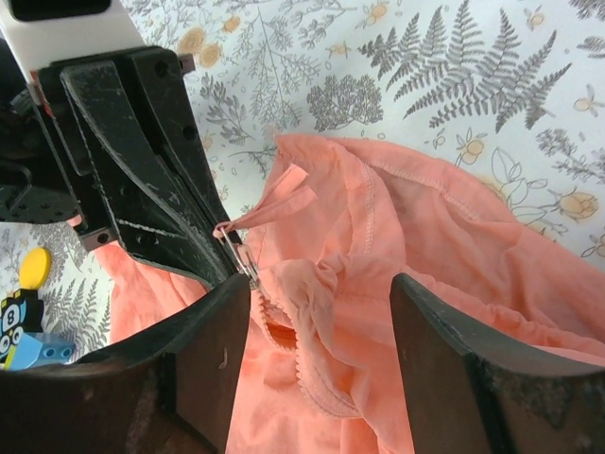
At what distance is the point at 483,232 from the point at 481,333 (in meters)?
0.176

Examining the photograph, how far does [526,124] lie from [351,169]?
4.60 inches

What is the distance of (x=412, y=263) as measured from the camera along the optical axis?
264mm

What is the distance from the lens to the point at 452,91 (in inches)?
11.37

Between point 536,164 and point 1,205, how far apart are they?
14.48 inches

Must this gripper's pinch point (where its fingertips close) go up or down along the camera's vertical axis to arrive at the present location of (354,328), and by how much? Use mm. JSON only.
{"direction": "down", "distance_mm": 27}

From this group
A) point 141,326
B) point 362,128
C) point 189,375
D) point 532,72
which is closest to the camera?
point 189,375

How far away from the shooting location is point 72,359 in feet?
1.341

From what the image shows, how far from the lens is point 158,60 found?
0.198 metres

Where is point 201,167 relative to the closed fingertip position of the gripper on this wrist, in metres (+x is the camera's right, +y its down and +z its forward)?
(-0.055, -0.049, 0.054)

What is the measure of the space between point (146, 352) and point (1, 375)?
0.038 metres

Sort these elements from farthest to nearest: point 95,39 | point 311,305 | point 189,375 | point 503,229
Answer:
point 503,229 > point 95,39 > point 311,305 > point 189,375

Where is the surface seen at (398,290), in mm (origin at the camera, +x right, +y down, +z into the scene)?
(31, 21, 130)

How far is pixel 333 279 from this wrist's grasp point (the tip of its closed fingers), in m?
0.031

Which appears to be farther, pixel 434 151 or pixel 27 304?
pixel 27 304

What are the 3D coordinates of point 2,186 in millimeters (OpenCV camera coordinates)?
(-201, -27, 282)

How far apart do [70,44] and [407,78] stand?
0.733 feet

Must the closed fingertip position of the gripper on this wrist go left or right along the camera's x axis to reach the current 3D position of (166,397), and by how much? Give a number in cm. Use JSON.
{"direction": "left", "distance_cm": 3.0}

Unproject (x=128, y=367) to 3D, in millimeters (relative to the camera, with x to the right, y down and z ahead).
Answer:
(-28, 22, 66)

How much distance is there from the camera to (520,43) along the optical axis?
0.898ft

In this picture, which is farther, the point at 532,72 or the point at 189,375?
the point at 532,72

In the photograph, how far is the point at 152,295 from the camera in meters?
0.357

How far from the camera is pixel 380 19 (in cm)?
33.8

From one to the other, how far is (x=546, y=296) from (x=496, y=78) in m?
0.152

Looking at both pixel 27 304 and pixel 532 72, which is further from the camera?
pixel 27 304

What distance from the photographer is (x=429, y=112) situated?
293mm

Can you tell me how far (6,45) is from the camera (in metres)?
0.238
